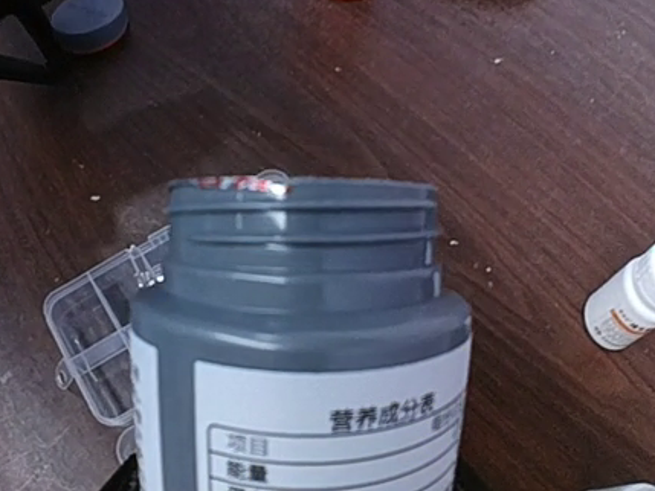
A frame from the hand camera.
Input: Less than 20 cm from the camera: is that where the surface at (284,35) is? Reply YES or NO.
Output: NO
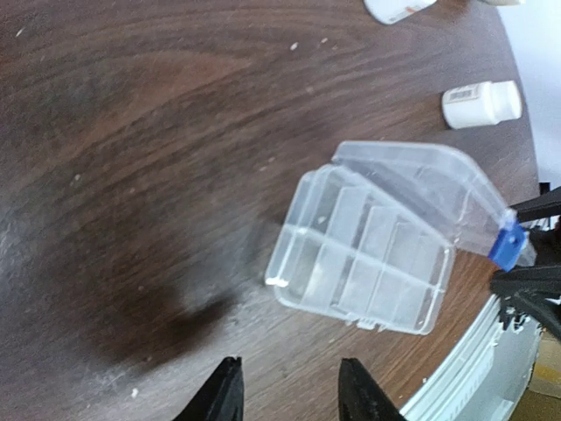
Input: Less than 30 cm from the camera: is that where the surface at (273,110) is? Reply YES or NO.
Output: YES
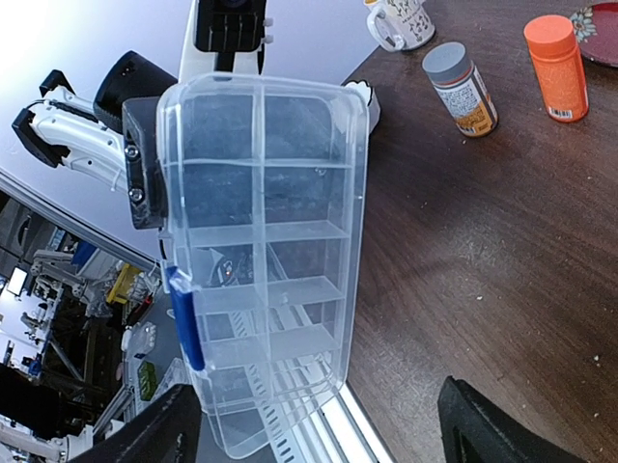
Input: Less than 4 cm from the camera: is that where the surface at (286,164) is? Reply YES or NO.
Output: NO
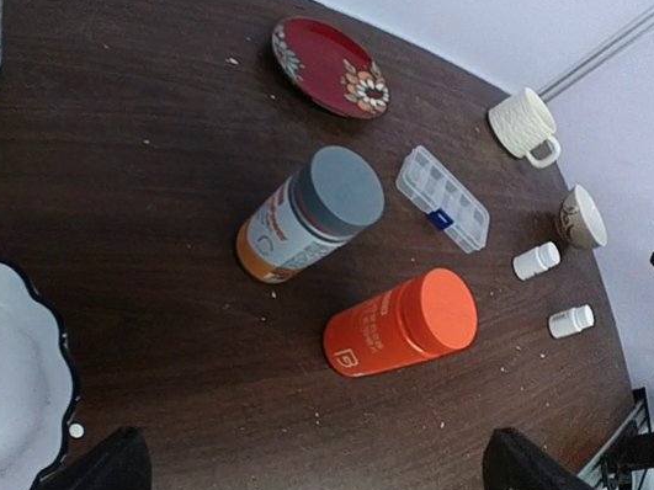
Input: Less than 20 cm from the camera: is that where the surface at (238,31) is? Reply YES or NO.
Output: NO
